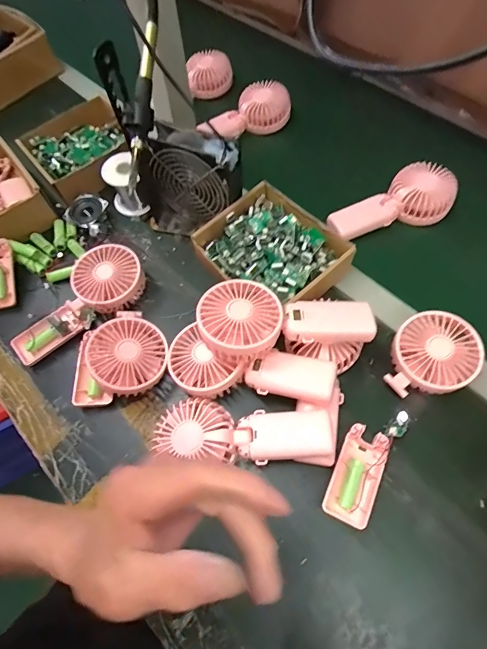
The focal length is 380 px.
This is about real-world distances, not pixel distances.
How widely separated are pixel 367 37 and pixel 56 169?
0.61 meters

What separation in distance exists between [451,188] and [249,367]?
37.6 cm

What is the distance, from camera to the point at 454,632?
33.9cm

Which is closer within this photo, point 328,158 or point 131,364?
point 131,364

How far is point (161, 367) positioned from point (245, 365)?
0.322 ft

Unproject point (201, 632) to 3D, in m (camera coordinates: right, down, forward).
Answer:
(-0.039, 0.284, 0.350)

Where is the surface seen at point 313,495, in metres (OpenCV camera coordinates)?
(0.074, 0.181, 0.401)

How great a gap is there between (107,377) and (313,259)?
0.28 meters

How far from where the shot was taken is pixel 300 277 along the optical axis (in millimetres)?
454

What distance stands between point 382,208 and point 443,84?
0.878 feet

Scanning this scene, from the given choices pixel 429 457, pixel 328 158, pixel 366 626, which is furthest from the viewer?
pixel 328 158

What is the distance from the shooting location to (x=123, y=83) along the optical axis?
40.6cm

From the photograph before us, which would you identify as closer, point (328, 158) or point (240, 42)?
point (240, 42)

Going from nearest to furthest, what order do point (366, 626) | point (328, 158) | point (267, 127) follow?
point (366, 626) < point (267, 127) < point (328, 158)

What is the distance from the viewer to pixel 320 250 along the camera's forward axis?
18.62 inches

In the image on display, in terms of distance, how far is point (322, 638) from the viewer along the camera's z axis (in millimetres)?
340

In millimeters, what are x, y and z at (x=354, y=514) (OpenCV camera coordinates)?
(109, 188, 375)

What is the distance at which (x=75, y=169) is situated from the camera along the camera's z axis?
22.81 inches

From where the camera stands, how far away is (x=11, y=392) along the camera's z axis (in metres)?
0.46

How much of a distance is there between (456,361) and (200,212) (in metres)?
0.37

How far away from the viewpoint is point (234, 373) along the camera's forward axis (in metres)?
0.41

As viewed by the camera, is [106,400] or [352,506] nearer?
[352,506]

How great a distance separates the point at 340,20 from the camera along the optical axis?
0.69 metres
